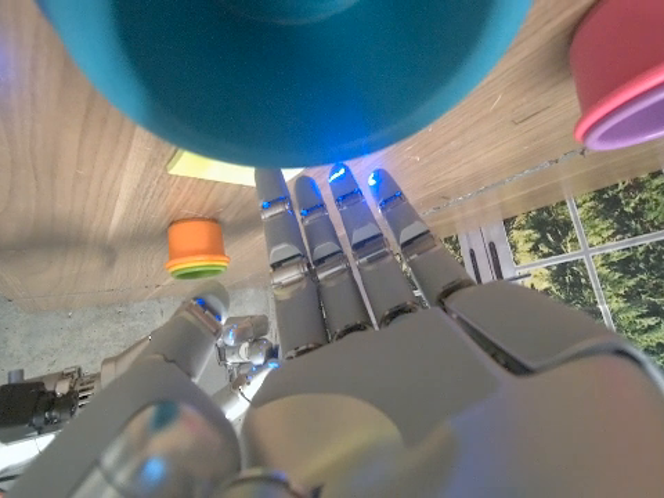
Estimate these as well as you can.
[request] Which one is closer up, the blue bowl near x=311, y=69 or point x=51, y=100?
[reply] the blue bowl near x=311, y=69
[request] Which one is less deep in the scene, point x=393, y=69 or point x=623, y=204?
[reply] point x=393, y=69
[request] Distance between point x=306, y=69 and point x=121, y=251 please
[reply] 37.0 centimeters
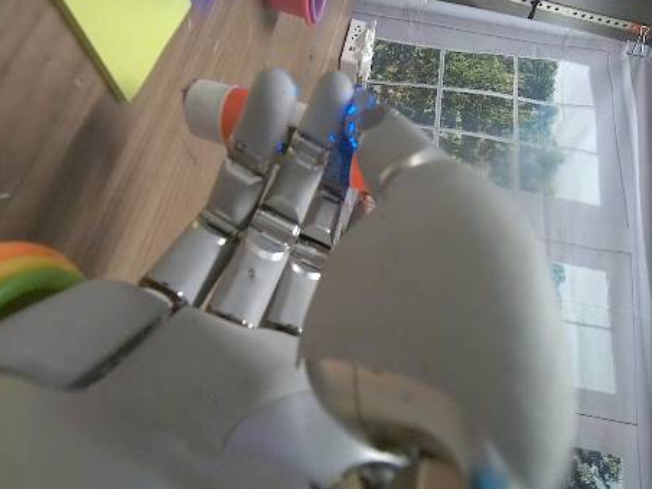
[request] Which one is closer up, the glue stick near x=214, y=107 or the yellow sticky note near x=126, y=31?
[reply] the glue stick
[request] Which one is less deep in the scene, point x=478, y=433 or point x=106, y=18?
[reply] point x=478, y=433
[request] Distance between the yellow sticky note near x=126, y=31 and the glue stick near x=214, y=107 please
[reply] 7.1 centimeters
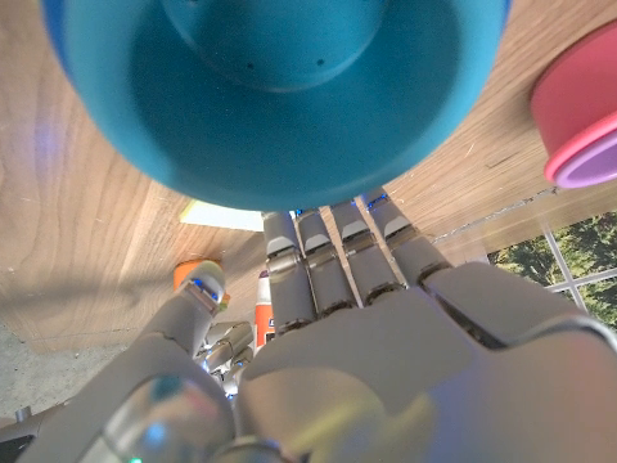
[request] Which one is closer up, point x=72, y=257 or point x=241, y=287?
[reply] point x=72, y=257
[request] Which one is less deep in the scene, point x=126, y=208 or point x=72, y=247?
[reply] point x=126, y=208
[request] Distance between point x=241, y=287 and point x=505, y=109 please
[reply] 24.6 centimeters
